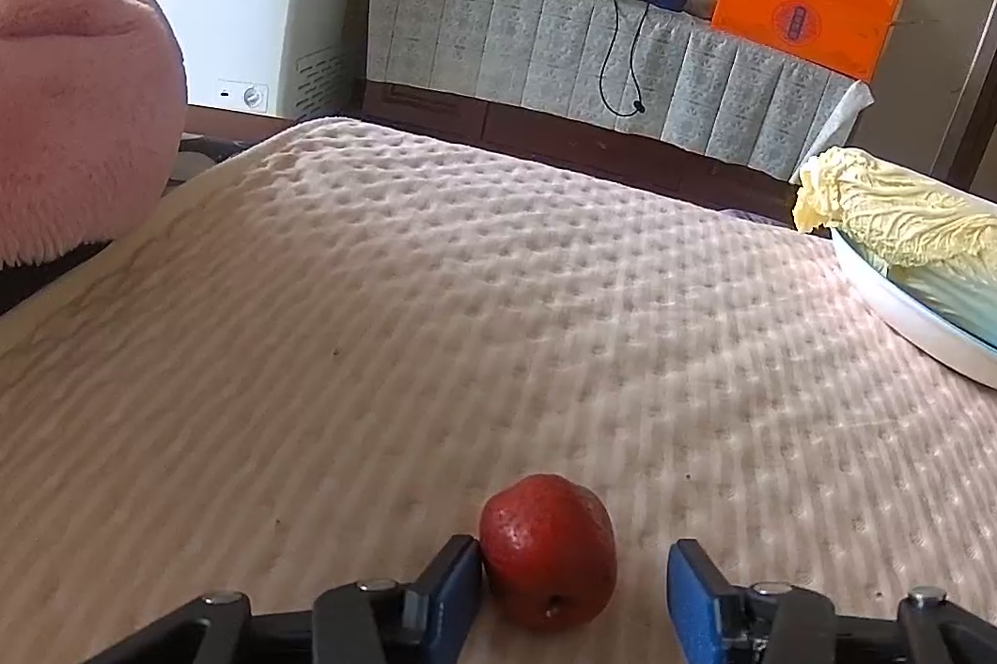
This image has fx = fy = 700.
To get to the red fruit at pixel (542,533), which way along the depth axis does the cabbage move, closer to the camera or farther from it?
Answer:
closer
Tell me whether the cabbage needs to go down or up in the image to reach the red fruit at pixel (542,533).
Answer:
down
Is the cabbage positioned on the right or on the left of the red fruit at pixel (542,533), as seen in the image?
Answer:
right
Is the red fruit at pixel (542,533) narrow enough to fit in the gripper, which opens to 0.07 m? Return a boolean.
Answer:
true
